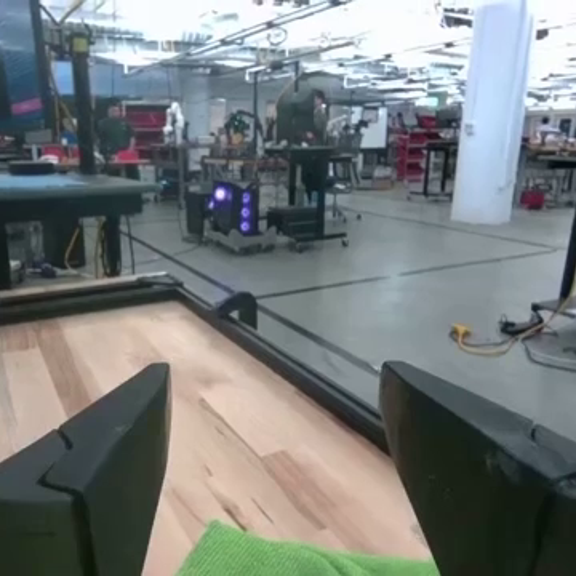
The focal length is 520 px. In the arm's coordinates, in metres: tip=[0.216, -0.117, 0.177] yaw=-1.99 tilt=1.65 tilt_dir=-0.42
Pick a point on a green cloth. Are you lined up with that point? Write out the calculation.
Green cloth: at (229, 552)
Spot straight below the gripper: below the picture
Error right in the picture ≈ 0.000 m
Error up in the picture ≈ 0.111 m
Picture right, in the arm's axes = (cos(yaw), sin(yaw)) = (cos(-1.99), sin(-1.99)) = (-0.407, -0.913)
Picture up, in the arm's axes = (-sin(yaw), cos(yaw)) = (0.913, -0.407)
Move = error right · picture right + error up · picture up = 0.000 · (-0.407, -0.913) + 0.111 · (0.913, -0.407) = (0.101, -0.045) m
Goal = tip + move = (0.216, -0.117) + (0.101, -0.045) = (0.317, -0.162) m
Distance to move = √(0.101² + (-0.045)²) = 0.111 m
Lined up (within 0.02 m)? 0.111 ≥ 0.02, so no
